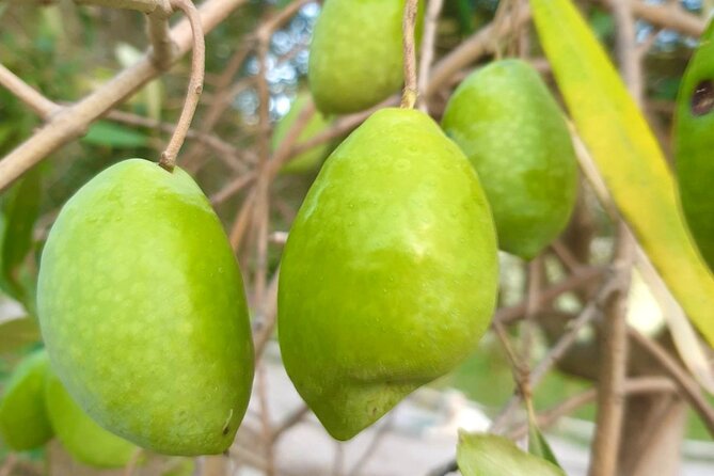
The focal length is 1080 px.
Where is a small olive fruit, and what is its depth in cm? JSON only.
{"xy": [383, 272], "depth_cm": 8.2}
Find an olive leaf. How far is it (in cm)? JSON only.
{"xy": [539, 440], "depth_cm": 10.5}
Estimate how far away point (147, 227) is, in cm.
8.6
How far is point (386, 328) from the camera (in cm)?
8.2
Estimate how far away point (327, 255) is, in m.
0.084
